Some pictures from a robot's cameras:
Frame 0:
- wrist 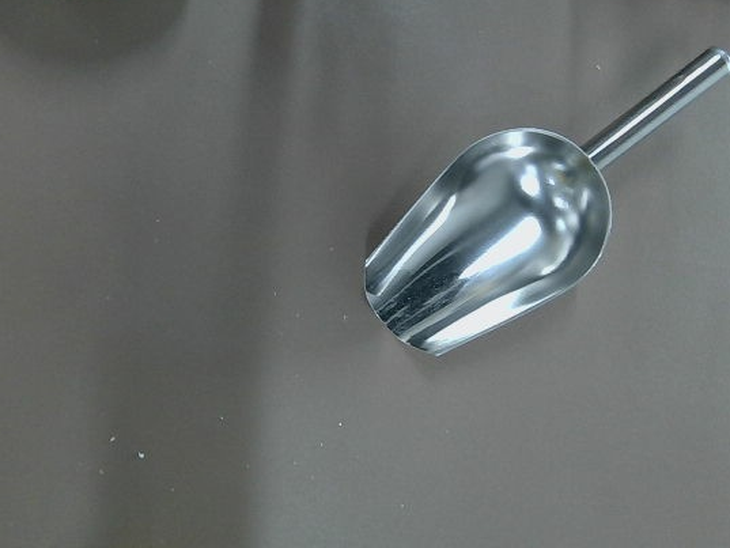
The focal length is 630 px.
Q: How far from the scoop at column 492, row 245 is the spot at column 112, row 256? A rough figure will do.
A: Approximately 225 millimeters
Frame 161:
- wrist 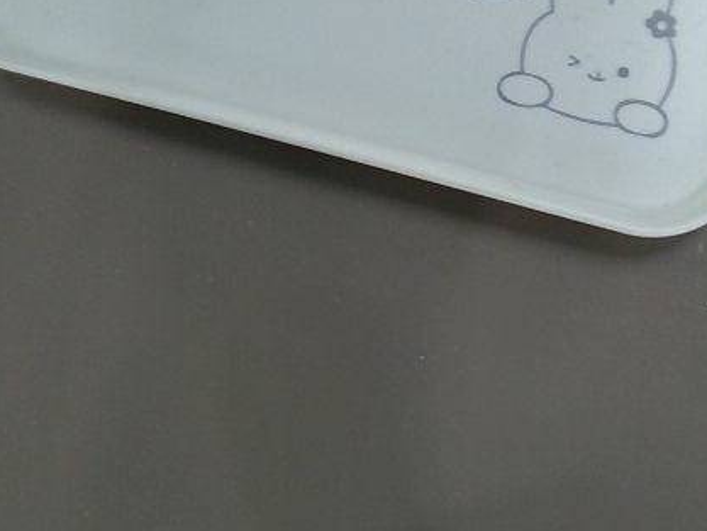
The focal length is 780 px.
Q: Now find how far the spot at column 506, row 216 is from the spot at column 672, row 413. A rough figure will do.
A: Approximately 87 millimeters
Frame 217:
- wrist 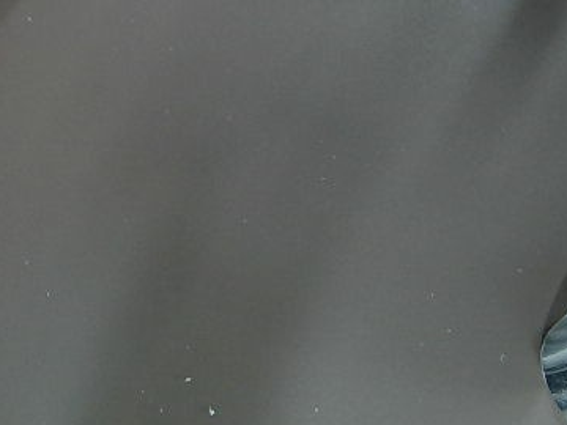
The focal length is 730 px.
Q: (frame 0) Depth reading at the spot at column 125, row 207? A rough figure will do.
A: Approximately 377 millimeters
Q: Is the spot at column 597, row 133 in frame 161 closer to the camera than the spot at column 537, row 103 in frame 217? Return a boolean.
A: True
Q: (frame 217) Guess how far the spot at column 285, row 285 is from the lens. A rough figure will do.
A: Approximately 362 millimeters
